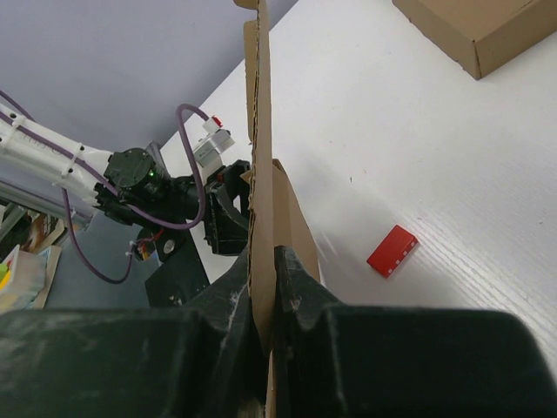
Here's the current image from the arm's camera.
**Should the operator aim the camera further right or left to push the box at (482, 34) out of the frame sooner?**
Left

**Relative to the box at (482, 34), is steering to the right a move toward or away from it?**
Toward

